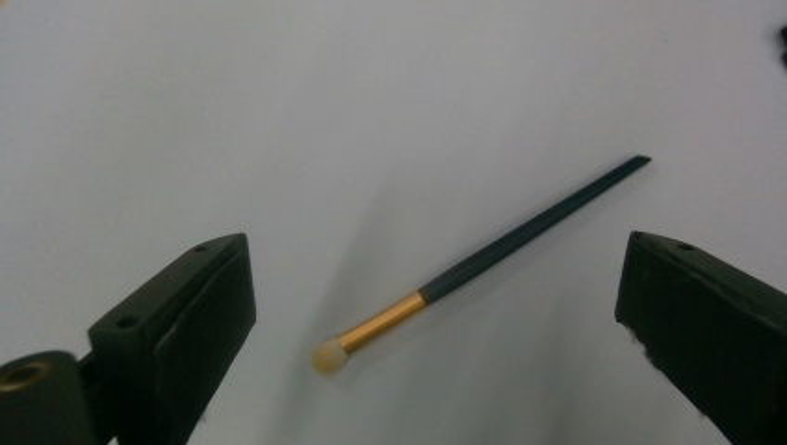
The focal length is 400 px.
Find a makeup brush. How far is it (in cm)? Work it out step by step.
Position in the image: (331, 353)
Edge pixels: (313, 366), (595, 197)
Span in the image = sqrt((595 - 313)^2 + (366 - 197)^2) = 329 px
Real span: about 13.1 cm
Depth = focal length * real span / span in the image = 400 * 13.1 / 329 = 15.9 cm
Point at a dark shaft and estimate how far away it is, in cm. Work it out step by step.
Position in the image: (503, 245)
Edge pixels: (424, 296), (646, 158)
Span in the image = sqrt((646 - 424)^2 + (296 - 158)^2) = 261 px
Real span: about 10.7 cm
Depth = focal length * real span / span in the image = 400 * 10.7 / 261 = 16.4 cm
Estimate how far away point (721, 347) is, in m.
0.07
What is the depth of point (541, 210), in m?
0.16
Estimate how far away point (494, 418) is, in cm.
15.4
